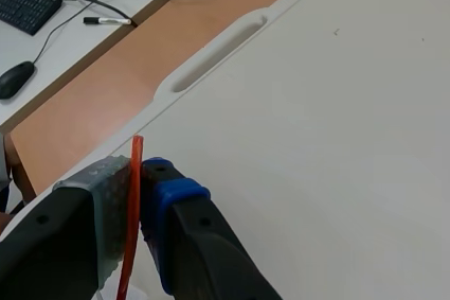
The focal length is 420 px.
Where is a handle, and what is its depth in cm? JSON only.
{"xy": [251, 22], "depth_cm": 37.3}
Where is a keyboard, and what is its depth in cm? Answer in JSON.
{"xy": [25, 7], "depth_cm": 102.6}
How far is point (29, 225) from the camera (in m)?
0.085
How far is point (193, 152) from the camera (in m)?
0.316
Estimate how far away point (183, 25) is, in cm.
76.3
